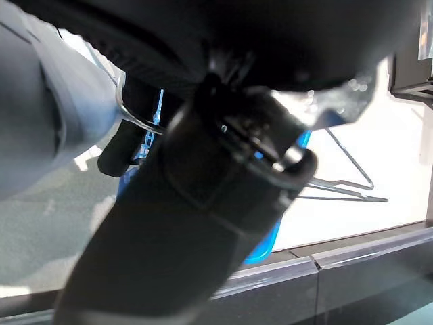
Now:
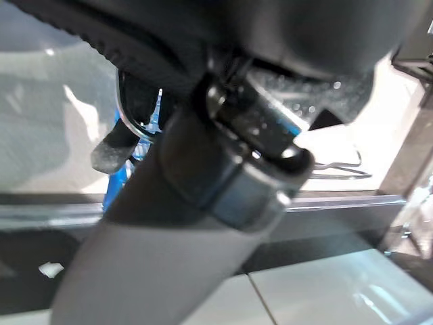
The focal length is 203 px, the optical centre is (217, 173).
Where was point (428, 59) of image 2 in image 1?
[428, 82]
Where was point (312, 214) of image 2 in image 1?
[367, 265]
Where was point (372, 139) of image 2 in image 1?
[399, 167]
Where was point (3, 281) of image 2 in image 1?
out of view
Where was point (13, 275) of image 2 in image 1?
out of view
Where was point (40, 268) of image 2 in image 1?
out of view
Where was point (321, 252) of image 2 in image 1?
[391, 311]
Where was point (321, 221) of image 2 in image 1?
[380, 271]
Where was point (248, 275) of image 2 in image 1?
out of view
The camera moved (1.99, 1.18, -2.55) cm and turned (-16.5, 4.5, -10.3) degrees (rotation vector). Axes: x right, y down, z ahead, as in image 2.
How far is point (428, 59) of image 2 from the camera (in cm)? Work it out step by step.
Same point in image 1: (428, 82)
Lens distortion: too large to triangulate
Estimated depth ≈ 62.1 cm
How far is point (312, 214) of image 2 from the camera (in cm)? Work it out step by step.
Same point in image 1: (367, 265)
Lens distortion: small
Without the rotation = (367, 265) rotated by (16.5, -4.5, 10.3) degrees = (320, 219)
Parallax in x = 320 - 312 = 8 px, too small to triangulate
Estimated depth ≈ 74.5 cm
